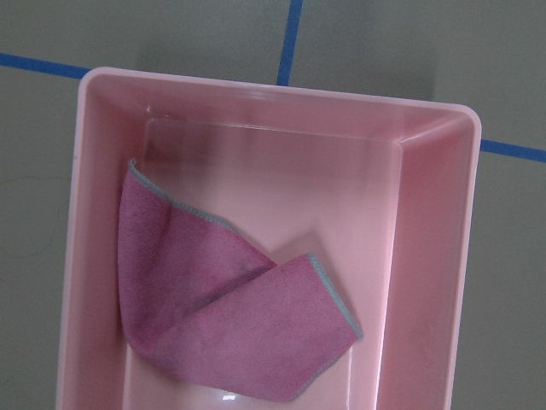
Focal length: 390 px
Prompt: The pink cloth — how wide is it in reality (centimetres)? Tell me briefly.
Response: 12.1 centimeters wide.

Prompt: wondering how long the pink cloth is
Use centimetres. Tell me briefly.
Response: Best guess, 19.9 centimeters.

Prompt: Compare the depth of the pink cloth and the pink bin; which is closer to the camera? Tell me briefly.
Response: The pink bin is nearer the lens.

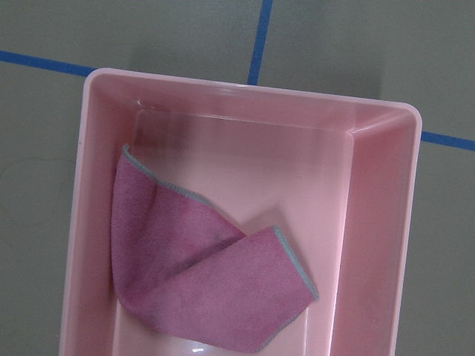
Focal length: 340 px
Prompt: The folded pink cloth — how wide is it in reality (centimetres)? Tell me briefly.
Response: 12.1 centimeters wide.

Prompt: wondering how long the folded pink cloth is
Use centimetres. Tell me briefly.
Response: Best guess, 19.8 centimeters.

